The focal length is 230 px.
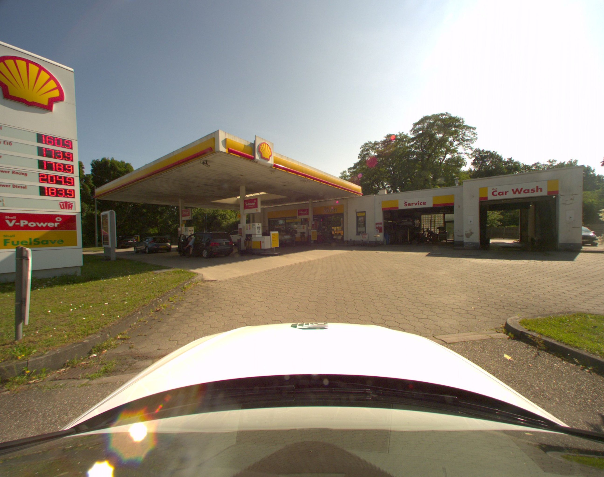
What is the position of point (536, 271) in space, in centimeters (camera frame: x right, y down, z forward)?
(737, 109, 724)

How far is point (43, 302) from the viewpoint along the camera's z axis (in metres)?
4.86

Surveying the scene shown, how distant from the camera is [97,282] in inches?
269

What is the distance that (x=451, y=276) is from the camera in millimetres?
7175

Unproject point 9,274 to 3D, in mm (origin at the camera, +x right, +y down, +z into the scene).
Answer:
(-8746, 1089, 6664)

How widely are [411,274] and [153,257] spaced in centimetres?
1534

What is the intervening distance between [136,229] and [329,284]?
43058 mm

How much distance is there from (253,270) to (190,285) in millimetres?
2935

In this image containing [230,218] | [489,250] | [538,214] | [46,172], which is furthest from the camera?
[230,218]

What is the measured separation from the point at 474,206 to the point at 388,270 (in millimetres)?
10681

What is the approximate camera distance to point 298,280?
7.27 meters

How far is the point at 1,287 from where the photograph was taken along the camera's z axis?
6.20 m

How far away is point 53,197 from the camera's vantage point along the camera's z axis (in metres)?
7.30

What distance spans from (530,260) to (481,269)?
3.14m

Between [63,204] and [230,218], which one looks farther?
[230,218]

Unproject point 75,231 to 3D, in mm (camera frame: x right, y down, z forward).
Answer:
(-7882, -187, 7711)

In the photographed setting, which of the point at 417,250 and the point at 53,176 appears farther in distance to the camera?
the point at 417,250

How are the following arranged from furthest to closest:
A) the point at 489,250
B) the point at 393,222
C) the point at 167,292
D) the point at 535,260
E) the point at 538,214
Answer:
the point at 393,222
the point at 538,214
the point at 489,250
the point at 535,260
the point at 167,292

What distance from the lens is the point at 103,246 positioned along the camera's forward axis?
503 inches

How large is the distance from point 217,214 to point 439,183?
124ft

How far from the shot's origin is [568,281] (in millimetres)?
5888

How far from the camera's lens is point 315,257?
13.0 metres

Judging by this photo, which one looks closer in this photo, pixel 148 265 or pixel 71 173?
pixel 71 173
